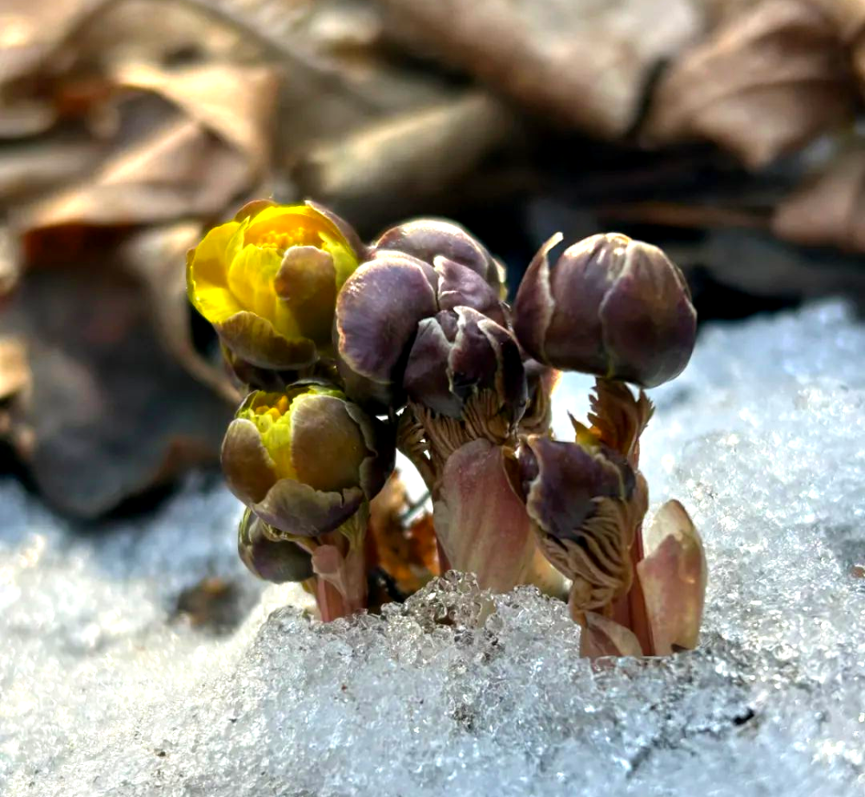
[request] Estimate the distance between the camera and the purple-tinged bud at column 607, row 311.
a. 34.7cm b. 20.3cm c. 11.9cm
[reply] c
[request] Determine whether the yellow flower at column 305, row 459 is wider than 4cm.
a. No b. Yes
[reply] a
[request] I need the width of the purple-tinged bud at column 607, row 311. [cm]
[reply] 1.6cm
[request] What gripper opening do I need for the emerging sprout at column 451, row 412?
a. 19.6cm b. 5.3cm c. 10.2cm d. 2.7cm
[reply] b
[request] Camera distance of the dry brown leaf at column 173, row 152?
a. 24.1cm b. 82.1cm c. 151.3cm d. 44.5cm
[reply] a
